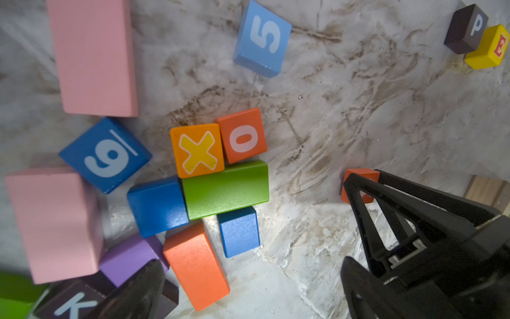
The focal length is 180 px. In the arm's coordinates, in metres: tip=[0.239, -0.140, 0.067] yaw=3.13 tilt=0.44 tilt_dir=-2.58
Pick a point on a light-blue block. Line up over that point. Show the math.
Light-blue block: pixel (238, 222)
Spot straight below the gripper: (231, 226)
Error right in the picture ≈ 0.005 m
Error up in the picture ≈ 0.003 m
Picture right, in the arm's axes = (cos(yaw), sin(yaw)) = (cos(3.13), sin(3.13)) = (-1.000, 0.012)
Picture up, in the arm's axes = (-sin(yaw), cos(yaw)) = (-0.012, -1.000)
Move = error right × picture right + error up × picture up = 0.005 × (-1.000, 0.012) + 0.003 × (-0.012, -1.000) = (-0.005, -0.003) m
New position = tip + move = (0.239, -0.140) + (-0.005, -0.003) = (0.234, -0.143) m
Length of the move = √((-0.005)² + (-0.003)²) = 0.006 m
Already lined up (within 0.02 m)? 0.006 < 0.02, so yes
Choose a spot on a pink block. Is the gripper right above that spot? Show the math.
Pink block: pixel (54, 201)
Spot straight below the gripper: (231, 226)
Error right in the picture ≈ -0.094 m
Error up in the picture ≈ 0.034 m
Picture right, in the arm's axes = (cos(yaw), sin(yaw)) = (cos(3.13), sin(3.13)) = (-1.000, 0.012)
Picture up, in the arm's axes = (-sin(yaw), cos(yaw)) = (-0.012, -1.000)
Move = error right × picture right + error up × picture up = -0.094 × (-1.000, 0.012) + 0.034 × (-0.012, -1.000) = (0.094, -0.035) m
New position = tip + move = (0.239, -0.140) + (0.094, -0.035) = (0.333, -0.175) m
Length of the move = √(0.094² + (-0.035)²) = 0.100 m
Lined up (within 0.02 m)? 0.100 ≥ 0.02, so no
